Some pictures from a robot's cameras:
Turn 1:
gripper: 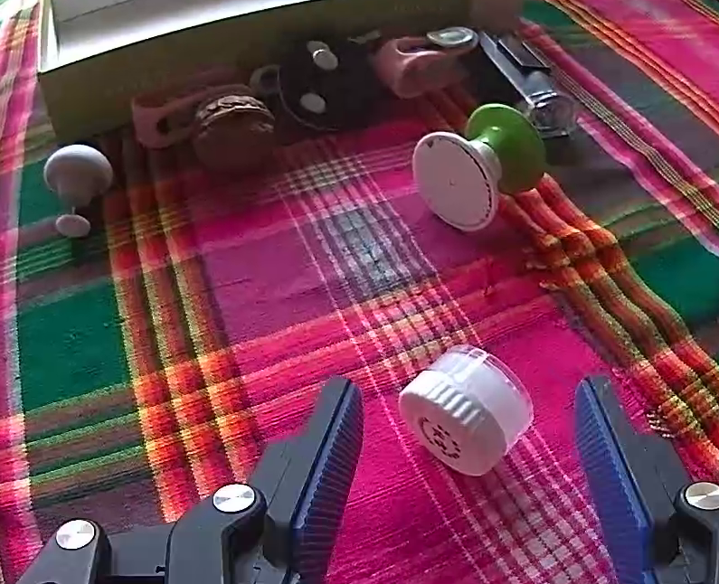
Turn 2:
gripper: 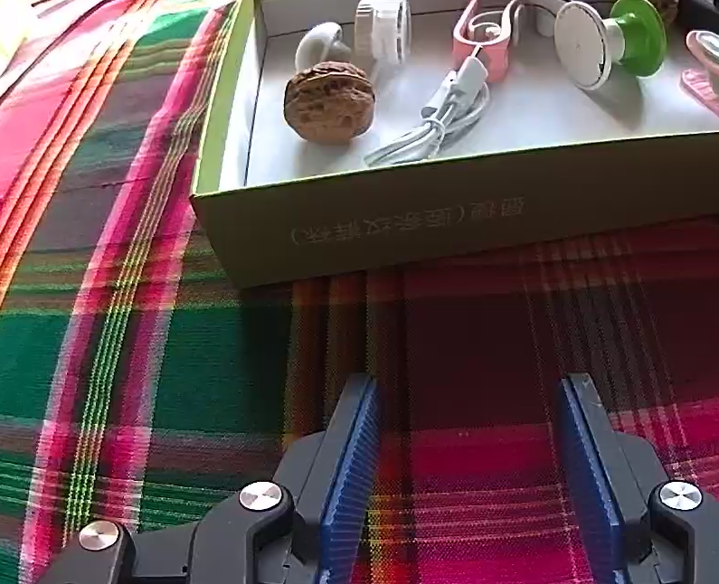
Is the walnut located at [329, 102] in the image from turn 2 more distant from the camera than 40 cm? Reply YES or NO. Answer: NO
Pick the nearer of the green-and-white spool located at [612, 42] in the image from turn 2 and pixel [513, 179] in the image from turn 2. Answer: Pixel [513, 179] in the image from turn 2 is the nearer one.
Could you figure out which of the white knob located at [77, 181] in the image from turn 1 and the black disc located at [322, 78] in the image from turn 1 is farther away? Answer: The black disc.
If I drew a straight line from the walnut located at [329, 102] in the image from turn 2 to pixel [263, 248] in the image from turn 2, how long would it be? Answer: It comes to 5.6 cm.
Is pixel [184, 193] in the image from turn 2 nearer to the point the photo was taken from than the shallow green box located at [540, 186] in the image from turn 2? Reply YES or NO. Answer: NO
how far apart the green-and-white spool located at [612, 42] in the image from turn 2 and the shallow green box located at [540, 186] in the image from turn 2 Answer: 8.7 cm
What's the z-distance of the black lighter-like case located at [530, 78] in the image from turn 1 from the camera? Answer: The camera is 20.4 cm from the black lighter-like case located at [530, 78] in the image from turn 1.
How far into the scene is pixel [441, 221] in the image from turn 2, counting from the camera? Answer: Roughly 13.4 cm from the viewpoint.
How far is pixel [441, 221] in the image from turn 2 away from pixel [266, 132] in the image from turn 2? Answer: That's roughly 8.7 cm.
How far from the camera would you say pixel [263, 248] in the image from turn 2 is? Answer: Depth: 13.8 cm.
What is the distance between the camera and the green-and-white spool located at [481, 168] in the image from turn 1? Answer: Looks like 15.5 cm.
